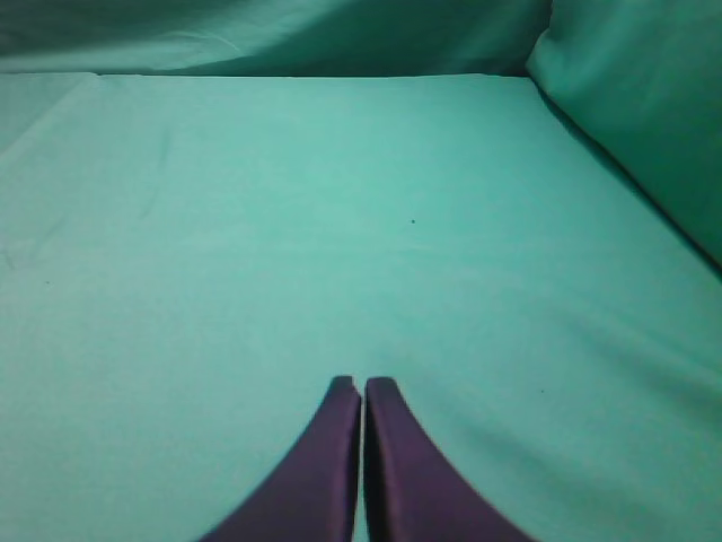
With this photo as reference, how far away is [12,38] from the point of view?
2.104 ft

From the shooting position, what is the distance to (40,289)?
35.0 centimetres

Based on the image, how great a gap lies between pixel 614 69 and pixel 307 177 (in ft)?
0.892

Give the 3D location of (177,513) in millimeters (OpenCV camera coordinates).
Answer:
(-80, 114, 242)

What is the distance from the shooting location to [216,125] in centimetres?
53.6

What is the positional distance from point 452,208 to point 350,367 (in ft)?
0.570

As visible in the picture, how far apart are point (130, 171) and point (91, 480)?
28.4 centimetres

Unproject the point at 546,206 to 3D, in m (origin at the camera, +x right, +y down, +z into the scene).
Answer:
(0.141, -0.034, 0.429)

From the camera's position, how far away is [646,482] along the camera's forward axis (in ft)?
0.829

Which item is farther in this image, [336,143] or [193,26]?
[193,26]

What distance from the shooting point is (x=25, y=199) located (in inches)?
17.00

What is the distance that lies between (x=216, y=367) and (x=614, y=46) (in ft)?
1.332

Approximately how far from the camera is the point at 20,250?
1.253ft

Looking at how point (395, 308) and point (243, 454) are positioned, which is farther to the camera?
point (395, 308)

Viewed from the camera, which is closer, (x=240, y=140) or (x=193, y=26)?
(x=240, y=140)

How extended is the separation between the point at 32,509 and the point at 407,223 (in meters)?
0.279

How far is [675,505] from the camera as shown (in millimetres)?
245

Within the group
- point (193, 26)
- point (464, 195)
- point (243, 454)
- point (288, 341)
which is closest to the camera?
point (243, 454)

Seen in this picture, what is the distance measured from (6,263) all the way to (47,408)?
13.7 centimetres

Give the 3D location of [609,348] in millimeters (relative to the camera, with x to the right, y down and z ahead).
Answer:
(139, 55, 315)

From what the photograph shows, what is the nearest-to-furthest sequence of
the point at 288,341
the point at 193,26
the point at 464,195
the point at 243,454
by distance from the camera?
the point at 243,454 → the point at 288,341 → the point at 464,195 → the point at 193,26

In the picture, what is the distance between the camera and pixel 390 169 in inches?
18.58

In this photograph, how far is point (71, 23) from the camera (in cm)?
63.0
